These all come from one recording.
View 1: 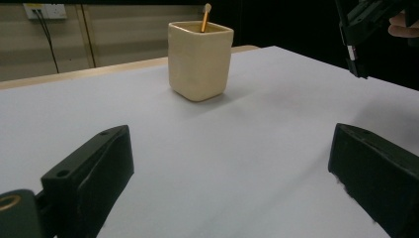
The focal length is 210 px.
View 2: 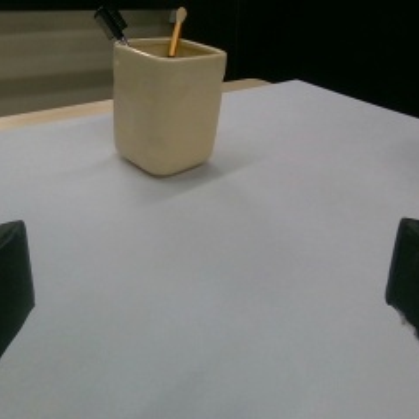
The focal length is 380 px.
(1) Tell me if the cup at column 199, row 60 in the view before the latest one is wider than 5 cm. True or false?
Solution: True.
